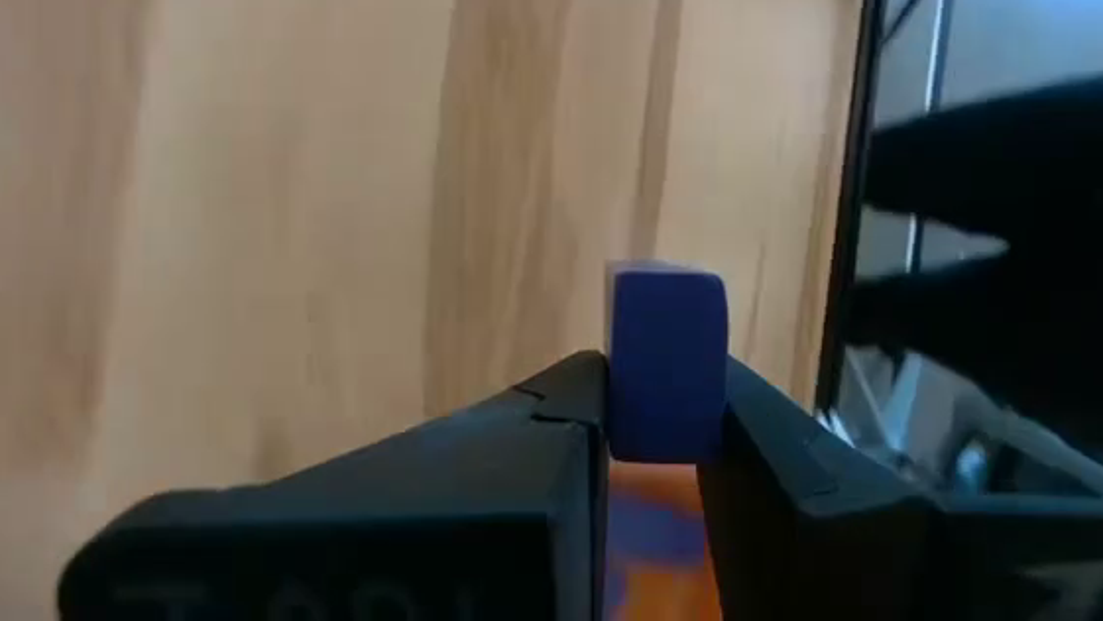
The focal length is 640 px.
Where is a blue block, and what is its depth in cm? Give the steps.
Location: (667, 297)
Edges: (666, 264), (666, 462)
Size in the image = 462 - 264 = 198 px
True size ~ 2.6 cm
Depth = focal length * true size / size in the image = 640 * 2.6 / 198 = 8.4 cm
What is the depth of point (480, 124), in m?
0.237
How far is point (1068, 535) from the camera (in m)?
0.036
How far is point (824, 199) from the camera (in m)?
0.352
